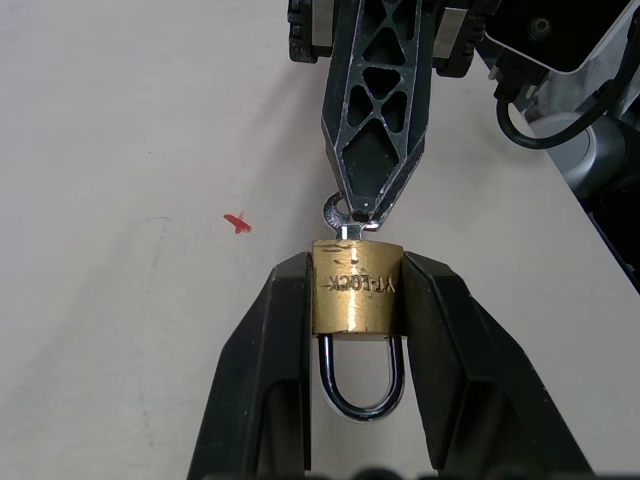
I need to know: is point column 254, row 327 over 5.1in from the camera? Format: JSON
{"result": false}
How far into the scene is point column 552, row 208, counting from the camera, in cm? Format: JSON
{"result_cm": 19.2}
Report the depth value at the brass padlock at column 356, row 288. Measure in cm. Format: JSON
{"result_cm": 9.0}
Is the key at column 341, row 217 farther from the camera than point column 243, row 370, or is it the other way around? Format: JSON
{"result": "key at column 341, row 217"}
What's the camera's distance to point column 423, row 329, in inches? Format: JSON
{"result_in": 3.1}
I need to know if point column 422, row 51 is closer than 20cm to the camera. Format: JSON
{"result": true}
